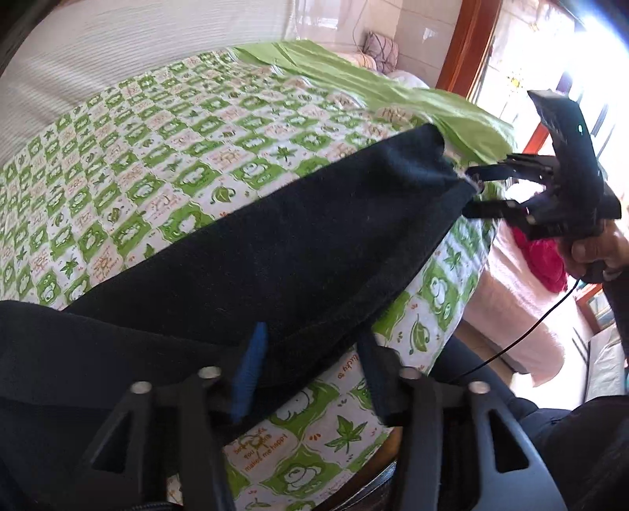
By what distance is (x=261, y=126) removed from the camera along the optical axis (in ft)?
0.89

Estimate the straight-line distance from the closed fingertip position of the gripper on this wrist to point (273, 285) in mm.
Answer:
33

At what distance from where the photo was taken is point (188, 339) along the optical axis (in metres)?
0.12

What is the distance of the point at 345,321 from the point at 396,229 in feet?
0.27

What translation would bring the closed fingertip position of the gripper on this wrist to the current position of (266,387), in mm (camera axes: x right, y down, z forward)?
(-22, 31, -16)

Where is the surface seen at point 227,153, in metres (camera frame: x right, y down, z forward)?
(-0.090, -0.121, 0.236)

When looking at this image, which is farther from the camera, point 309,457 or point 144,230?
point 144,230

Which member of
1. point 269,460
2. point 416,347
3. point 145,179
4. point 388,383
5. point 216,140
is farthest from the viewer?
point 216,140

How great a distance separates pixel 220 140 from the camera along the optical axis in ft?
0.83

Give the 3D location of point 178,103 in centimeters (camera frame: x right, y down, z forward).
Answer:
(-22.0, -27.1, 29.7)

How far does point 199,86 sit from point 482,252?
0.51 meters

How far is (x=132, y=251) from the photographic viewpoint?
0.17 meters

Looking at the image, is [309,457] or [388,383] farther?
[309,457]

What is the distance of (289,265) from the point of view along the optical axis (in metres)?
0.15

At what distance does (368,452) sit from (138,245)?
23.5 cm

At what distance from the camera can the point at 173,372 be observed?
0.11 meters

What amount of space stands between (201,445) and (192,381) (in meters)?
0.03

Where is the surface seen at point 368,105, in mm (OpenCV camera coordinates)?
(99, -267, 336)

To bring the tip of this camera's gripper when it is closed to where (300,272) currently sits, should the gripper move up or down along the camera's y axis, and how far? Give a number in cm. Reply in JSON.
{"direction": "up", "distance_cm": 3.0}

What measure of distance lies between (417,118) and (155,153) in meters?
0.37

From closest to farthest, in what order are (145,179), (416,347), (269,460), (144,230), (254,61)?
1. (269,460)
2. (416,347)
3. (144,230)
4. (145,179)
5. (254,61)

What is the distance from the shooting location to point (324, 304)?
0.14 metres

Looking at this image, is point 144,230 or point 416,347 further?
point 144,230

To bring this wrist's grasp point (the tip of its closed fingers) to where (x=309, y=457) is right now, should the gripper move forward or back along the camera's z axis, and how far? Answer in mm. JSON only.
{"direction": "back", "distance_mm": 20}

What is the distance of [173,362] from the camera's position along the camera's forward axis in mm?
111

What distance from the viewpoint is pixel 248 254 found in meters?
0.15

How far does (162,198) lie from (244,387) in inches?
8.09
